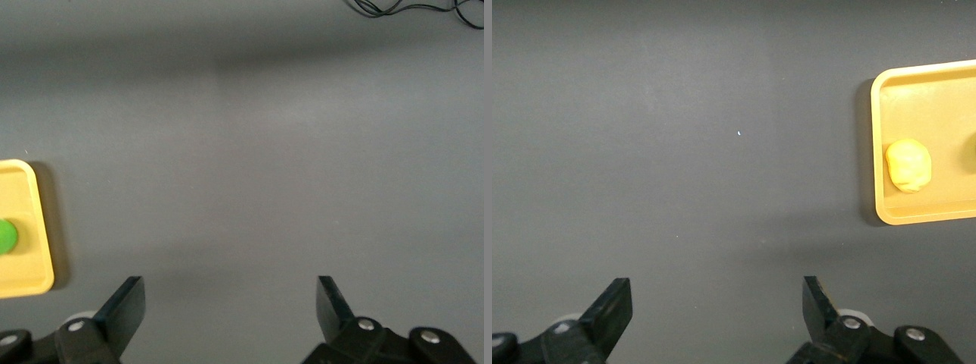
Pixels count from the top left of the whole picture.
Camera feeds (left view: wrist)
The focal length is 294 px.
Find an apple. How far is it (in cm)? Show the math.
Location: (7, 236)
Edge pixels: (9, 221), (9, 252)
Size in pixels = 252 - 221 = 31 px
Real size ≈ 5.9 cm
Distance from the camera = focal length × real size / size in pixels = 294 × 5.9 / 31 = 56.0 cm
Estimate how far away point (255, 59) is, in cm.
54.5
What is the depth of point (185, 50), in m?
0.544
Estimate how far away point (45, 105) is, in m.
0.556
